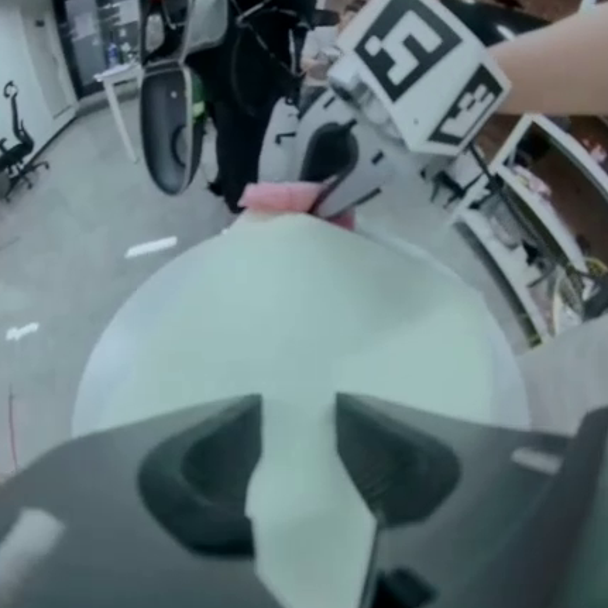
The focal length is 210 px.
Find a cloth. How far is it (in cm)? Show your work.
Pixel: (277, 199)
Opposite edges: (241, 198), (319, 198)
Span in the image = 319 − 241 = 78 px
Actual span ≈ 6.8 cm
Depth = focal length × actual span / span in the image = 210 × 6.8 / 78 = 18.3 cm
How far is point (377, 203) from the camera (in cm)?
142.1
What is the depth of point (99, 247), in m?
0.976
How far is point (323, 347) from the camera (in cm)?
13.6
